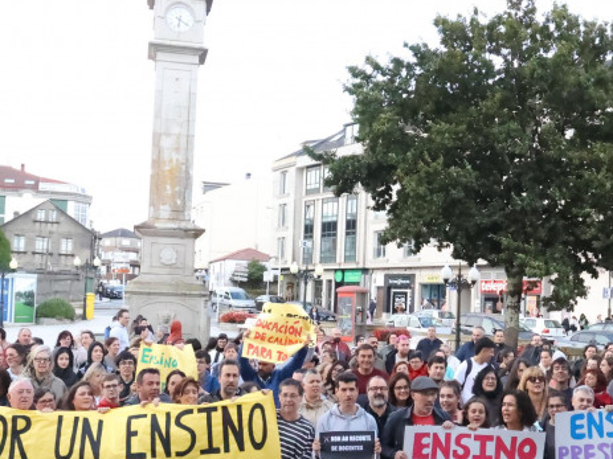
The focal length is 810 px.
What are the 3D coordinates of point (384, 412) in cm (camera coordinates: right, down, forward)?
(67, 157, 689)

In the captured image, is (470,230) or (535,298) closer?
(470,230)

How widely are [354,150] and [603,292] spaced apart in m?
24.8

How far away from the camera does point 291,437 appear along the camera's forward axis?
661 cm

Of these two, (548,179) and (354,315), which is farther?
(354,315)

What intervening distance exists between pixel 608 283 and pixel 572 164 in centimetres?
2705

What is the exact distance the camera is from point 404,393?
7.37m

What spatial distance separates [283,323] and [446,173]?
33.2ft

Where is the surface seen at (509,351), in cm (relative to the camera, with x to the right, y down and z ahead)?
(339, 204, 1335)

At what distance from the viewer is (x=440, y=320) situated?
3319cm

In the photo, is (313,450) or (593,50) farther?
(593,50)

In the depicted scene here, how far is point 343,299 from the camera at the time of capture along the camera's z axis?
4238 centimetres

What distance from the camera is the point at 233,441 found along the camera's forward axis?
659 centimetres

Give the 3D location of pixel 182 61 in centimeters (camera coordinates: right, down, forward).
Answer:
(-380, -514, 2538)

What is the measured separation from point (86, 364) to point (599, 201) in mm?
13888

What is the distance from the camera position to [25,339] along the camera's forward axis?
10.2 m

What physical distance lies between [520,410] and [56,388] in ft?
15.1

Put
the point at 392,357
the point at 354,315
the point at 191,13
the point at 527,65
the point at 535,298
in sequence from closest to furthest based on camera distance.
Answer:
the point at 392,357, the point at 527,65, the point at 191,13, the point at 354,315, the point at 535,298

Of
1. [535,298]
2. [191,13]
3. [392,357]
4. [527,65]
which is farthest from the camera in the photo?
[535,298]

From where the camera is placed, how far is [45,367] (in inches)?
332

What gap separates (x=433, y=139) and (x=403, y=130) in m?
1.44

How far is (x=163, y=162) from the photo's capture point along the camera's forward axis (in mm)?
24977

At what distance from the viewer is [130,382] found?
31.2 feet
